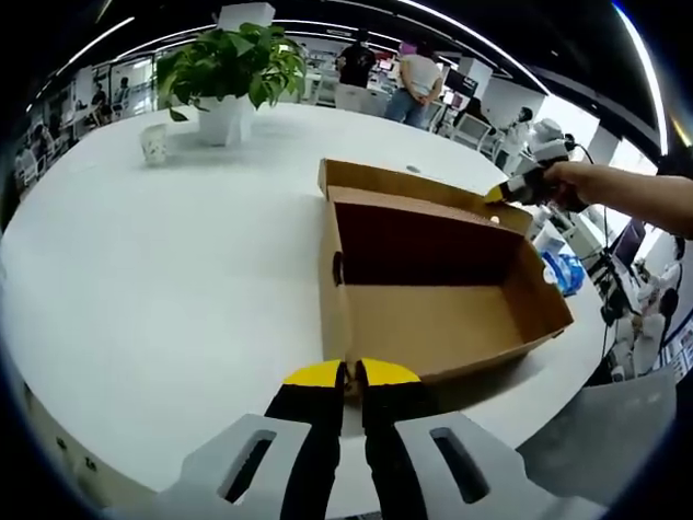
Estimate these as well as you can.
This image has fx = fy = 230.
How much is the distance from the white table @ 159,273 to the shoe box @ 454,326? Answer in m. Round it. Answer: 0.35 meters
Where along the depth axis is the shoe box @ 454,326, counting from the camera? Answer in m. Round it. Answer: 0.23 meters
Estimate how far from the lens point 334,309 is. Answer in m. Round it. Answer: 0.15 meters
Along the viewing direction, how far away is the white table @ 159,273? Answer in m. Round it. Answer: 0.21 meters
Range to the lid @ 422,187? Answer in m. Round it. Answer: 0.34 meters
